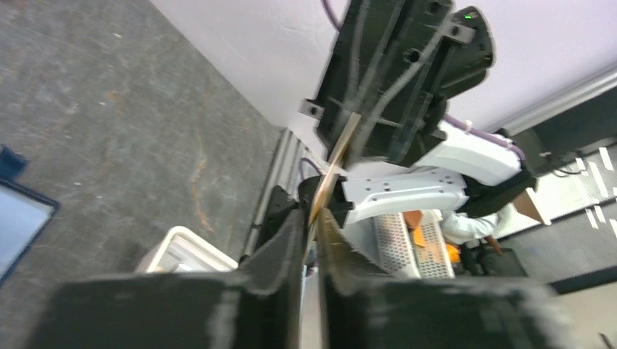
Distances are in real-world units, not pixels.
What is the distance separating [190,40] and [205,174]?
1.069 ft

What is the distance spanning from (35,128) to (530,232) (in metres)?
4.701

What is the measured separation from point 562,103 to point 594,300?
323.6cm

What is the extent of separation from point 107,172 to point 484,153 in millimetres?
462

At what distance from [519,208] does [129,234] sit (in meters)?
1.079

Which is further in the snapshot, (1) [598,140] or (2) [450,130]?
(1) [598,140]

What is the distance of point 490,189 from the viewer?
0.471 meters

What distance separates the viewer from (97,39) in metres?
0.438

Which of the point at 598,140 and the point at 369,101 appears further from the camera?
the point at 598,140

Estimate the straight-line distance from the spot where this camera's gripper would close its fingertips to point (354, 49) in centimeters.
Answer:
9.3

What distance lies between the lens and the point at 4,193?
10.35 inches

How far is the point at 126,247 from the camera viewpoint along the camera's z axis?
338 millimetres

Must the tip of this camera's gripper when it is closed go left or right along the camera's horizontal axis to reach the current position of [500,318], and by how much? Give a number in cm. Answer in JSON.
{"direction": "right", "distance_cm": 2.1}

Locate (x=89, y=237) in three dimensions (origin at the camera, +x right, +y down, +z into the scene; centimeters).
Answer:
(-22.6, 6.2, 31.4)

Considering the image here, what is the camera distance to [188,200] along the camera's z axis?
0.432 meters

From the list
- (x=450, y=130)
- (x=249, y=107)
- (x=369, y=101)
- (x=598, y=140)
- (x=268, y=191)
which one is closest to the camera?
(x=369, y=101)

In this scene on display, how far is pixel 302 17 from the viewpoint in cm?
60.1

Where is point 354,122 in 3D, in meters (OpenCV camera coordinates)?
(0.019, -0.025, 0.147)

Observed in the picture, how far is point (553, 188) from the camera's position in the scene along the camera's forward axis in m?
4.000

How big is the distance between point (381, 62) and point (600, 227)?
14.597ft

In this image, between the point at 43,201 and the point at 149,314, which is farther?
the point at 43,201

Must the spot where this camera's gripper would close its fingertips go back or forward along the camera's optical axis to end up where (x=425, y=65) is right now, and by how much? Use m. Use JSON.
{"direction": "forward", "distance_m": 0.044}

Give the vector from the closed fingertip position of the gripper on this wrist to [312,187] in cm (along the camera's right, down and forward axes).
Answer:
(0.0, -0.1, 31.6)

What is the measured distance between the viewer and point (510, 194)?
0.465m

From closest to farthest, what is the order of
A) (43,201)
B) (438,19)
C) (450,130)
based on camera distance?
(438,19) → (43,201) → (450,130)

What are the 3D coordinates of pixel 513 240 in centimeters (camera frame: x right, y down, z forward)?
(252.2, 81.8, 393.8)

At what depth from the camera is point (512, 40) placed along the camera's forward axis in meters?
0.582
